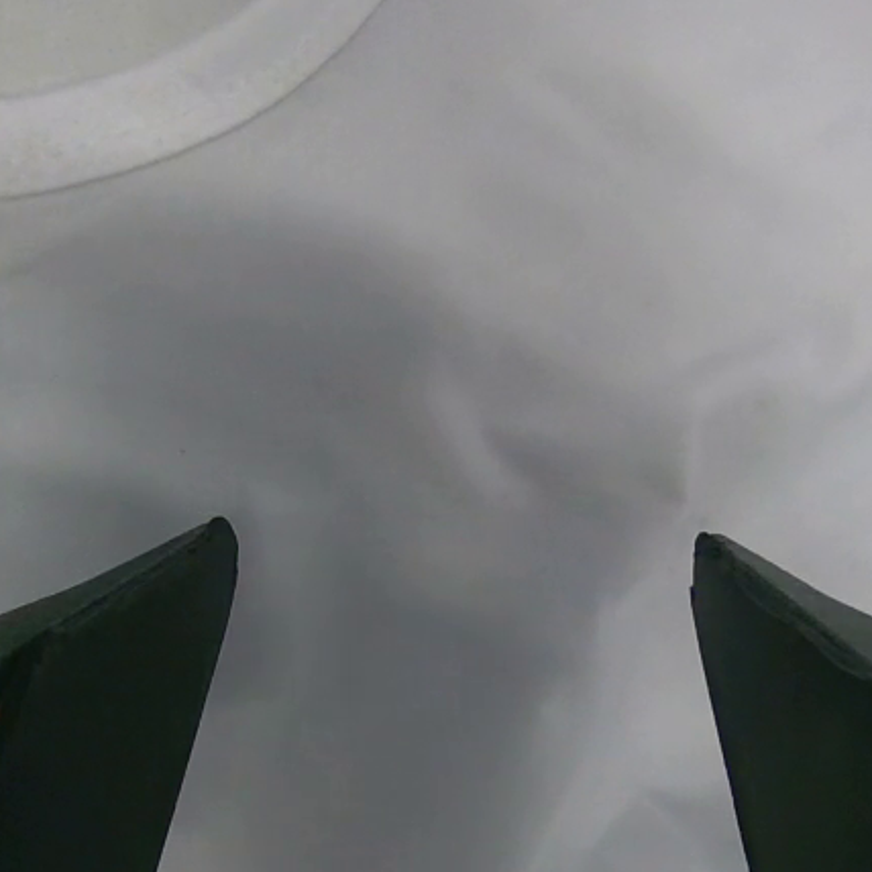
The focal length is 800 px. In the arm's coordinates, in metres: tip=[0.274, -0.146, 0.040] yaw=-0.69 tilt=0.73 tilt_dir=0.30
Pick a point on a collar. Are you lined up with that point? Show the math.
Collar: at (109, 133)
Going straight down, the gripper lands at: (408, 499)
Error right in the picture ≈ -0.051 m
Error up in the picture ≈ 0.073 m
Picture right, in the arm's axes = (cos(yaw), sin(yaw)) = (cos(-0.69), sin(-0.69)) = (0.771, -0.637)
Picture up, in the arm's axes = (-sin(yaw), cos(yaw)) = (0.637, 0.771)
Move = error right × picture right + error up × picture up = -0.051 × (0.771, -0.637) + 0.073 × (0.637, 0.771) = (0.007, 0.089) m
Goal = tip + move = (0.274, -0.146) + (0.007, 0.089) = (0.281, -0.057) m
Length of the move = √(0.007² + 0.089²) = 0.089 m
Lined up (within 0.02 m)? 0.089 ≥ 0.02, so no
